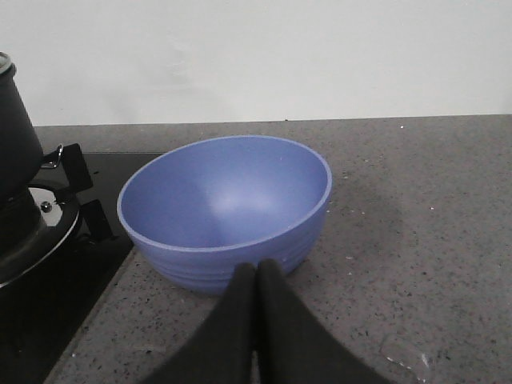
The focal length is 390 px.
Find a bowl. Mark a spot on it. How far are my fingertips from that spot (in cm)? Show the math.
Where the fingertips would meet: pixel (261, 290), depth ≈ 11.7 cm
Bowl: pixel (229, 208), depth ≈ 34.6 cm
Ahead = object depth - fingertip depth = 34.6 - 11.7 = 22.9 cm
Right of the fingertips ≈ -2.7 cm
Down from the fingertips ≈ -1.0 cm
Straight-line distance = sqrt(ahead^2 + right^2 + down^2) = sqrt(22.9^2 + (-2.7)^2 + (-1.0)^2) = 23.1 cm
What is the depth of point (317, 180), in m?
0.29
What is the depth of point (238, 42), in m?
0.50
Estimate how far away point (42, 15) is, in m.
0.52
